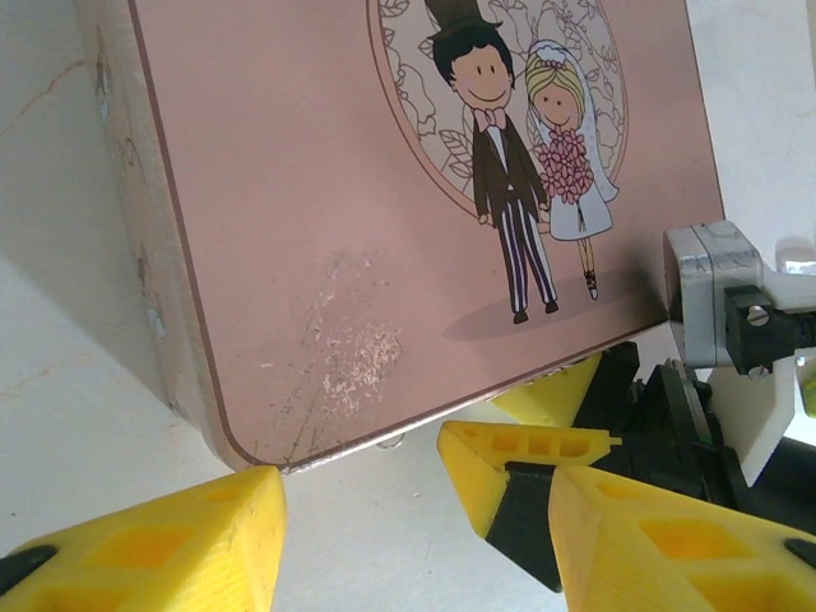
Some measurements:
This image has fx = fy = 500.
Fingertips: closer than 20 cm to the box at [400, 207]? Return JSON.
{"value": true}

